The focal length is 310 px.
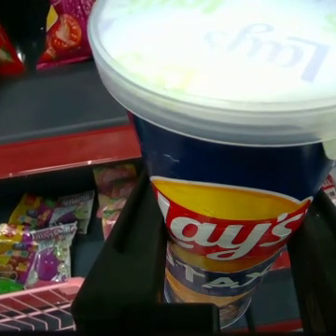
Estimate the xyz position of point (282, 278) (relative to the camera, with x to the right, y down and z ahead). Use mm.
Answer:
(381, 368, 953)

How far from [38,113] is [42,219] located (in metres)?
0.472

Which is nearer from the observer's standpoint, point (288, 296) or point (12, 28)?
point (12, 28)

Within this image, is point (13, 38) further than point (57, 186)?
No

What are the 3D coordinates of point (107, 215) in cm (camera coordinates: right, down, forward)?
(-14.1, 11.6, 73.7)

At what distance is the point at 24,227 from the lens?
789mm

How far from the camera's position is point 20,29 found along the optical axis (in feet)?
1.775

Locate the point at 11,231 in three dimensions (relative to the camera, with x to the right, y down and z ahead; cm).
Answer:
(-38.5, 15.8, 79.3)

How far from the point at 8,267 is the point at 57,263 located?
135 millimetres

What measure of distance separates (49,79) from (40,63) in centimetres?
4.7

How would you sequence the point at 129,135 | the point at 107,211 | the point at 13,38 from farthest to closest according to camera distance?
the point at 107,211 → the point at 13,38 → the point at 129,135

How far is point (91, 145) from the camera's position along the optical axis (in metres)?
0.363

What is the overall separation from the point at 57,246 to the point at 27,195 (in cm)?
21.7

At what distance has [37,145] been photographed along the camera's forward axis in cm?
36.9

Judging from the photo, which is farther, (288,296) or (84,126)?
(288,296)

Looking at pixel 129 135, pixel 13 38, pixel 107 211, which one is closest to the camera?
pixel 129 135

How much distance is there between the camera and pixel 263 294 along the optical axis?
93.5 centimetres

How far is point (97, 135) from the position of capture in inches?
14.07

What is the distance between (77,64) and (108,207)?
1.233ft

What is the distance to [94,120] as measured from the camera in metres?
0.365

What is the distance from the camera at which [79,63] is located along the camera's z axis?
0.484m

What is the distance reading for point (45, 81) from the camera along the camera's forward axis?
0.464 metres

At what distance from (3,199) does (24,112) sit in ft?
1.841
